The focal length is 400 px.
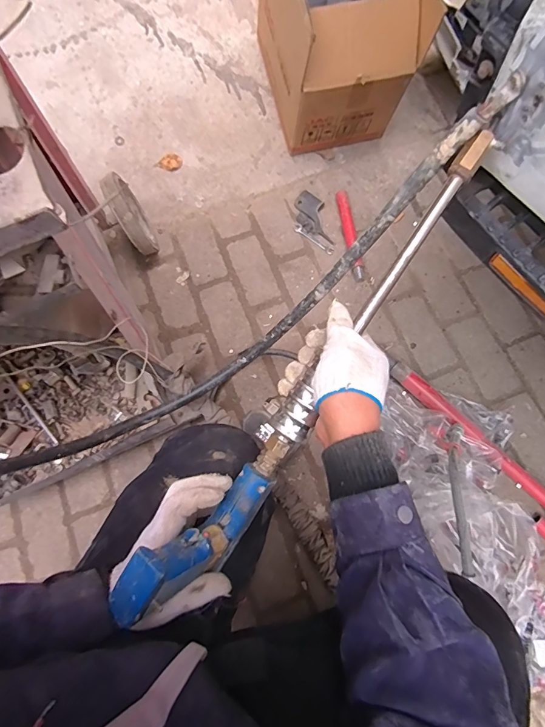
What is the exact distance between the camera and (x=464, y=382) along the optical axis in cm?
87.2

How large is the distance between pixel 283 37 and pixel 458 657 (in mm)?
1078

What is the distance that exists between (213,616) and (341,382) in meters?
0.310

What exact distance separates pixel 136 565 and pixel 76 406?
1.709 feet

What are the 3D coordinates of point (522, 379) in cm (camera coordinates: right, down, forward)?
(54.4, 3.5, 87.8)

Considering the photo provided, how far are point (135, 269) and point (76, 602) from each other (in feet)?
2.509

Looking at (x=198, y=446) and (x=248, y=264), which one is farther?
(x=248, y=264)

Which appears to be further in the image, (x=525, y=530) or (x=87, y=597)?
(x=525, y=530)

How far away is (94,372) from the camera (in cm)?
79.4

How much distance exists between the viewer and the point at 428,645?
0.283m

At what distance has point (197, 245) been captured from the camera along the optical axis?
3.284 ft

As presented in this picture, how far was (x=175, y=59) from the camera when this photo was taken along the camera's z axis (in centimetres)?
105.9

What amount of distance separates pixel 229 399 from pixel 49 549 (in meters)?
0.467

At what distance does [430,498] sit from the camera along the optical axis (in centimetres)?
74.0

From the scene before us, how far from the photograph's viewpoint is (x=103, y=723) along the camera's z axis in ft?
0.843

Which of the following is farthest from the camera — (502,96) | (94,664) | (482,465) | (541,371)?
(541,371)

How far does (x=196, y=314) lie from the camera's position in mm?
948

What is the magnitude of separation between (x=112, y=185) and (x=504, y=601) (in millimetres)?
1097

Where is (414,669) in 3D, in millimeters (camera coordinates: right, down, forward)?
(102, 219, 290)

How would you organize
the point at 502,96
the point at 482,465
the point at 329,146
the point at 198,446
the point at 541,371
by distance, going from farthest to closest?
the point at 329,146, the point at 541,371, the point at 482,465, the point at 198,446, the point at 502,96

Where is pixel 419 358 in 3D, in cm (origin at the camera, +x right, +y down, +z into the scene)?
(32.8, -1.0, 90.1)

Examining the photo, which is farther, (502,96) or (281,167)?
(281,167)

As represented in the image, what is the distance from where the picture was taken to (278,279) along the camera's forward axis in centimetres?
97.1
